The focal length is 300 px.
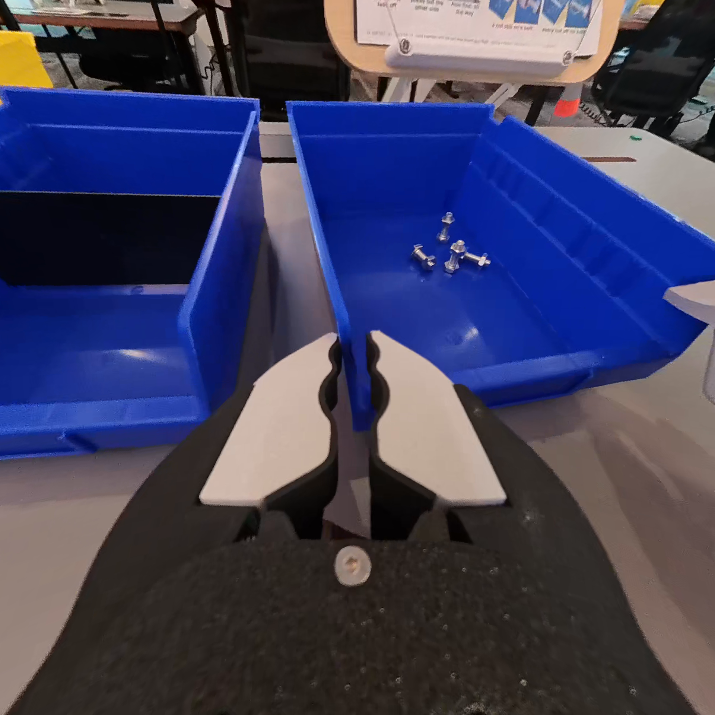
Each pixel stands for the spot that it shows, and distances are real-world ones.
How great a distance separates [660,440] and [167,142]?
0.471 metres

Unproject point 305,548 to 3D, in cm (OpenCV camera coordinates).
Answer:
(-0.9, 3.3, 5.1)

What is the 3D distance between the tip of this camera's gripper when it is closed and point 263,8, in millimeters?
1809

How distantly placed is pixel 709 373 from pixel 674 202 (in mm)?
445

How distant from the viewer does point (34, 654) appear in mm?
125

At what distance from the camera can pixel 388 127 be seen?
300mm

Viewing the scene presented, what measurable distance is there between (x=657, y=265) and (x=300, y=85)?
5.912 ft

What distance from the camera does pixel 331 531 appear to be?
0.159 meters

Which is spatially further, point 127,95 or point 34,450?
point 127,95

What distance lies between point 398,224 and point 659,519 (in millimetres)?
329

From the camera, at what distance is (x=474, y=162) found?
1.084 feet

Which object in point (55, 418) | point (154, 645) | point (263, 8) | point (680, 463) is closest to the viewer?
point (154, 645)

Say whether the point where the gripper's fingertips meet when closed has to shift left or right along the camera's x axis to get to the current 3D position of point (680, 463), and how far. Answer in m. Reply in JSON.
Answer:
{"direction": "right", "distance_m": 0.209}

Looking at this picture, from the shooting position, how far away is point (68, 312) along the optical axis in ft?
0.771

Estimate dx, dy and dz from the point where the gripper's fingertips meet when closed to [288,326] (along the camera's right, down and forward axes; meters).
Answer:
(-0.055, -0.016, 0.102)

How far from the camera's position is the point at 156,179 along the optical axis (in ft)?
1.006

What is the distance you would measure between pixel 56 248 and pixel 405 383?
11.02 inches

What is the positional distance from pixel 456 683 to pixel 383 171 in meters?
0.380

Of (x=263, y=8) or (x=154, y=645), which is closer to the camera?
(x=154, y=645)

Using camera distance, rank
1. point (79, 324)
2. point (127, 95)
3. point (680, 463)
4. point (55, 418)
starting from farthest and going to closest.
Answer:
1. point (127, 95)
2. point (79, 324)
3. point (680, 463)
4. point (55, 418)

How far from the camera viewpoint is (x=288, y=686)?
0.038 metres

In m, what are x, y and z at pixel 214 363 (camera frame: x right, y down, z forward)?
(-0.068, 0.003, 0.143)

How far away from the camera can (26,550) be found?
0.146 metres

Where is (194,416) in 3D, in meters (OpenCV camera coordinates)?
(-0.076, 0.028, 0.140)

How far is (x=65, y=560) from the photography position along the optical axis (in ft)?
0.476

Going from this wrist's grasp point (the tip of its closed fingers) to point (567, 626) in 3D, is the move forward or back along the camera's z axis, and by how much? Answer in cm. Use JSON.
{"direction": "back", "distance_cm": 10.1}

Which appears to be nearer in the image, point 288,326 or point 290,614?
point 290,614
